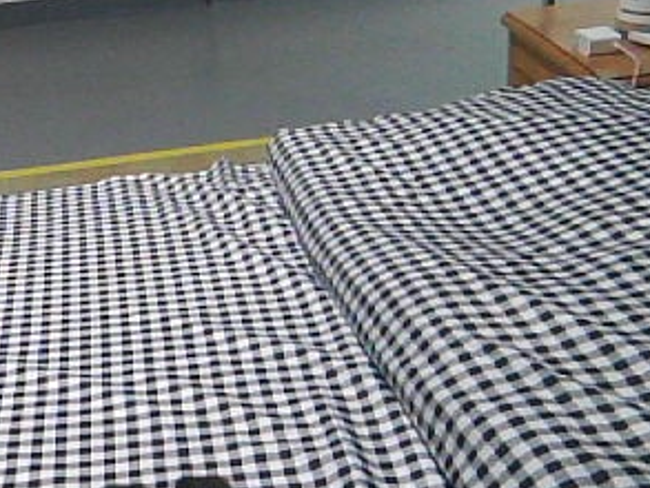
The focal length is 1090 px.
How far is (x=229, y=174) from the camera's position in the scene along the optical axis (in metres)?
1.475

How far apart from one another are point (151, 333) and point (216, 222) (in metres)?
0.267

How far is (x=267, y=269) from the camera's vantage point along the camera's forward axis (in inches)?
47.43

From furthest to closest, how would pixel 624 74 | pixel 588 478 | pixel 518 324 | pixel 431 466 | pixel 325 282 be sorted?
1. pixel 624 74
2. pixel 325 282
3. pixel 518 324
4. pixel 431 466
5. pixel 588 478

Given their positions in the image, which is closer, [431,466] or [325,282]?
[431,466]

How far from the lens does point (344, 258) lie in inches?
44.36

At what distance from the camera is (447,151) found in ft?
4.303

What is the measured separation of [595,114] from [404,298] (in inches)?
18.02

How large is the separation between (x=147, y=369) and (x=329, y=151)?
43.8 cm

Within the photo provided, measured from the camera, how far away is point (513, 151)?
4.194 feet

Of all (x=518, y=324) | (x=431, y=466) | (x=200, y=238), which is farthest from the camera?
(x=200, y=238)

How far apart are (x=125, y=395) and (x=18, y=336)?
0.582ft

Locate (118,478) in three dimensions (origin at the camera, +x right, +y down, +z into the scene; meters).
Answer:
(-0.167, 0.191, 0.878)

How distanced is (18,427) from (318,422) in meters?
0.264

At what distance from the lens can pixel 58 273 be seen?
1231 mm

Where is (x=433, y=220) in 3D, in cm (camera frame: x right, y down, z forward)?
(10.9, -2.3, 115.6)

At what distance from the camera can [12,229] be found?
1361mm

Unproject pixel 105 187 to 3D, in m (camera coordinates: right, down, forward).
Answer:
(-0.297, -0.078, 1.474)

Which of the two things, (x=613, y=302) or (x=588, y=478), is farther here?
(x=613, y=302)

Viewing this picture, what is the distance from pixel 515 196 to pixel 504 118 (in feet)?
0.689

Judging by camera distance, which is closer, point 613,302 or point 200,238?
point 613,302

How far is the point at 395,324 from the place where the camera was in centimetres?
98.9

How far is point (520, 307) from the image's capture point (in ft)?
3.159
